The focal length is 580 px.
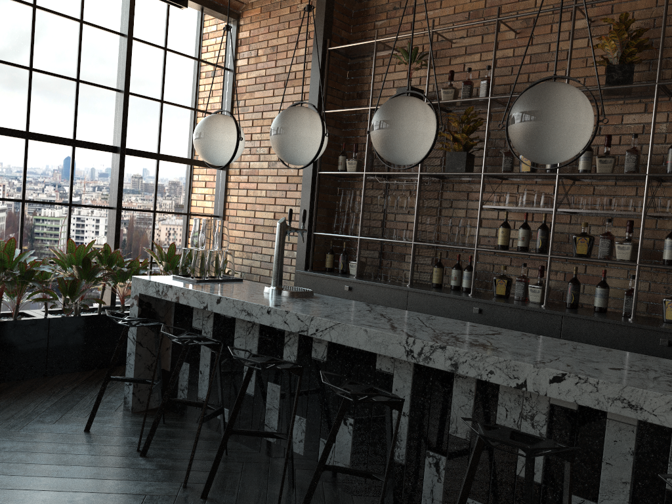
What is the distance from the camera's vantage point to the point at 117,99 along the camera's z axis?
5.32 meters

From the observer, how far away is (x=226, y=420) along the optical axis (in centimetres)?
354

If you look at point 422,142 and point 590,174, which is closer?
point 422,142

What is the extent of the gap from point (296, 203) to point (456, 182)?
1.54 metres

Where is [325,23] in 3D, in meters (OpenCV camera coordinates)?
(-0.09, -2.13, 5.41)

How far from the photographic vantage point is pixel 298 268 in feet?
18.2

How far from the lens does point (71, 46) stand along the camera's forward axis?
16.3 ft

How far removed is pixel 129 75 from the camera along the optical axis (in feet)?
17.4

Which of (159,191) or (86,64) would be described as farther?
(159,191)

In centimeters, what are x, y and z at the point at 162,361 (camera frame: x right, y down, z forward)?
(-119, 75, 398)

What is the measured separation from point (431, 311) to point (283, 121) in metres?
2.03

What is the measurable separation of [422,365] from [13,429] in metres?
2.46

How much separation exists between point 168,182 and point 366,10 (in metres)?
2.56

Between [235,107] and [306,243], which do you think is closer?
[306,243]

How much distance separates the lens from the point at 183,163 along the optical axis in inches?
232

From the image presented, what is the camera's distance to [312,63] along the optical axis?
5486 mm

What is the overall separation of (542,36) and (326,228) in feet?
8.30

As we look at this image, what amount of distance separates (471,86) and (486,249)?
133 cm

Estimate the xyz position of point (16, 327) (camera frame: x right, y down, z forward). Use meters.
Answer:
(-2.35, 0.55, 4.28)

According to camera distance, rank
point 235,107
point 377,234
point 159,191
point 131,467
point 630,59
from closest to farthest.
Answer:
point 131,467
point 630,59
point 377,234
point 159,191
point 235,107

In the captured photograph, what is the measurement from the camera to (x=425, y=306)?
456 cm

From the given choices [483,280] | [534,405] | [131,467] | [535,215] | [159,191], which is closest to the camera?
[534,405]

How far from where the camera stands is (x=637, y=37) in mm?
3920
